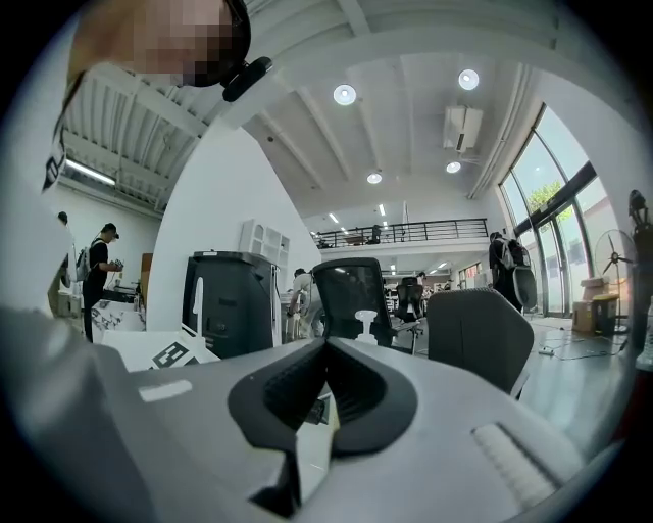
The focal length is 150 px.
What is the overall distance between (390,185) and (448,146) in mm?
2904

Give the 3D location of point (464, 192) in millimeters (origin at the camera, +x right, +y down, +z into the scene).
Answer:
(5600, -2799, 4778)

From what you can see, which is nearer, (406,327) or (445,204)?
(406,327)

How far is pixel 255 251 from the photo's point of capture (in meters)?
2.285

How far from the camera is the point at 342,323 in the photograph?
87.8cm

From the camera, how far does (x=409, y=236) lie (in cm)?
561.1

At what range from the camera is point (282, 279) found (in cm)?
284.9

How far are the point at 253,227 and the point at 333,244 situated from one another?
5.023m

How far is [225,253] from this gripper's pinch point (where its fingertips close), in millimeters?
997

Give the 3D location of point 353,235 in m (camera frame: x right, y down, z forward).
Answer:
(1.165, -1.154, 6.877)

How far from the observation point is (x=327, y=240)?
285.09 inches

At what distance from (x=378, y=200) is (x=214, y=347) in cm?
712.2

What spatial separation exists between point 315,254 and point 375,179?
3592 mm

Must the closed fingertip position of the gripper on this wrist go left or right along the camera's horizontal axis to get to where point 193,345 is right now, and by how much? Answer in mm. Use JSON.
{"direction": "left", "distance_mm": 492}

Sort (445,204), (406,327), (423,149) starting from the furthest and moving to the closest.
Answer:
1. (445,204)
2. (423,149)
3. (406,327)

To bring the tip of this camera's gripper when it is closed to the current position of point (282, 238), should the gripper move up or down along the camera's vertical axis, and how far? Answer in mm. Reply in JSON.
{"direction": "up", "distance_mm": 491}

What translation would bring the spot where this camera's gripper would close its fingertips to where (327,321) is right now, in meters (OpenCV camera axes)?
(0.002, 0.347, 0.877)

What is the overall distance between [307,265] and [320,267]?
3.249m

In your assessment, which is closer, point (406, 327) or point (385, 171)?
point (406, 327)

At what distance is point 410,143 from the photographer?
4.280 m

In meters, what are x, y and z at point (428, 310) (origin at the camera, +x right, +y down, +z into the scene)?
(0.418, 0.205, 0.563)

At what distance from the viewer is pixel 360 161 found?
18.319ft

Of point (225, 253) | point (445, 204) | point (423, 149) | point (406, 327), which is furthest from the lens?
point (445, 204)

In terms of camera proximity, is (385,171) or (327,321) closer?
(327,321)

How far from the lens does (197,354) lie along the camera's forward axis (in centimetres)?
42.1

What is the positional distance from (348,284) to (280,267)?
2.271 meters

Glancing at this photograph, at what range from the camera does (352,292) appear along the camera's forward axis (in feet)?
2.532
